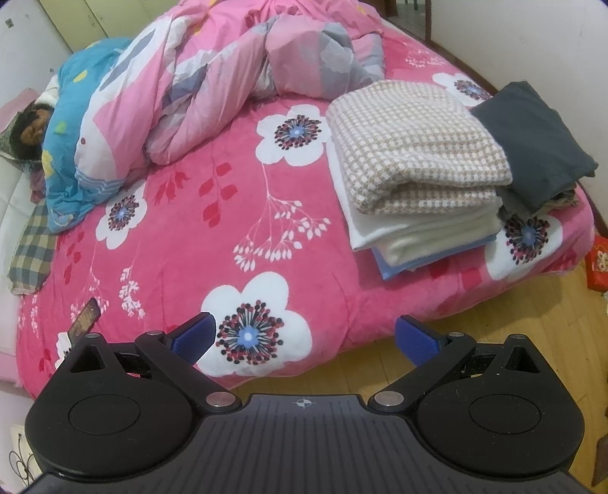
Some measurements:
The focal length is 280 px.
### Relative to the camera, is pixel [315, 170] nearer than pixel [375, 86]?
no

### Tell me the distance between pixel [306, 368] and the crumpled pink duvet near [197, 87]. In inches, please. Round it.
31 inches

### How far back from the lens is the crumpled pink duvet near [197, 87] (inches)? Round it.
27 inches

### Need depth of pixel [298, 186] from the camera. In inches, please. Round it.
25 inches

